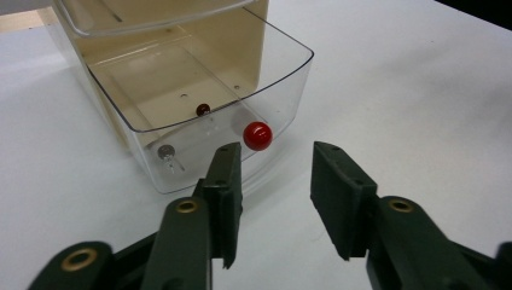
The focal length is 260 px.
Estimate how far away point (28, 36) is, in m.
0.290
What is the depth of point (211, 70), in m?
0.257
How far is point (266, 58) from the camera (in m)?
0.209
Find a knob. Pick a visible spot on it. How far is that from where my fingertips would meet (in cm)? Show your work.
Where the fingertips would meet: at (278, 162), depth ≈ 11.4 cm
Knob: at (257, 135), depth ≈ 15.1 cm
Forward = object depth - fingertip depth = 15.1 - 11.4 = 3.7 cm
Right of the fingertips ≈ -0.8 cm
Down from the fingertips ≈ -1.3 cm
Total distance = √(forward² + right² + down²) = √(3.7² + (-0.8)² + (-1.3)²) = 4.0 cm
